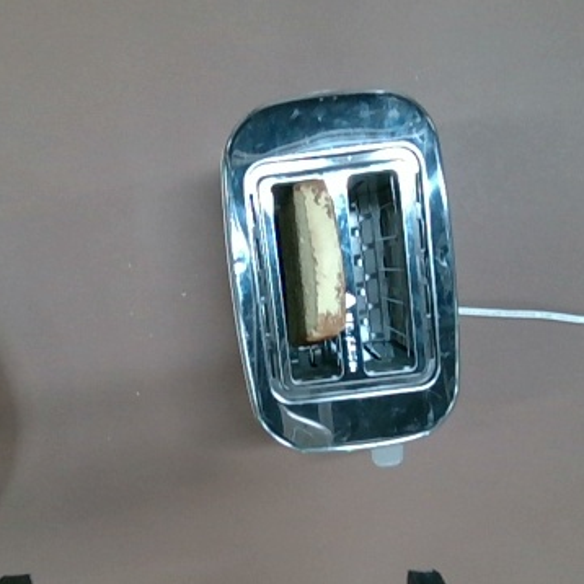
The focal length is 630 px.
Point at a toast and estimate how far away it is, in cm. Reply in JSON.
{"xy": [315, 261], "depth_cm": 39.7}
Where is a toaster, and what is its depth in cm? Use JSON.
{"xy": [433, 271], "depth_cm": 43.5}
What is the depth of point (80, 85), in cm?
59.6
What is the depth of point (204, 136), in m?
0.599
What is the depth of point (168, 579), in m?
0.667
